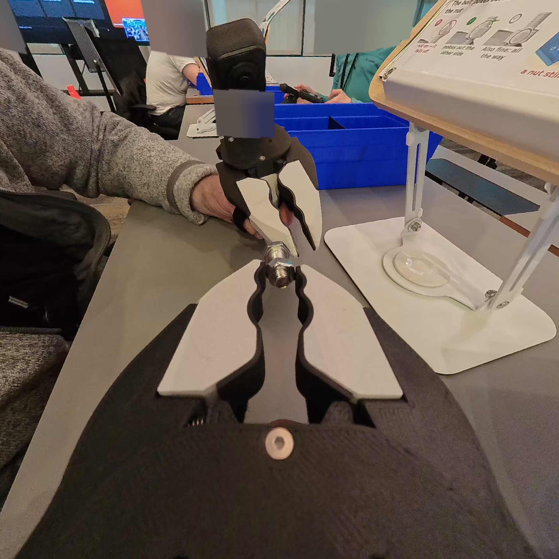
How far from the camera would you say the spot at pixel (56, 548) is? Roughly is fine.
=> 4 centimeters
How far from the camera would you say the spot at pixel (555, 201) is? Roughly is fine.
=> 14 centimeters
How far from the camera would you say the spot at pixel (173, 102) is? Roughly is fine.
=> 190 centimeters
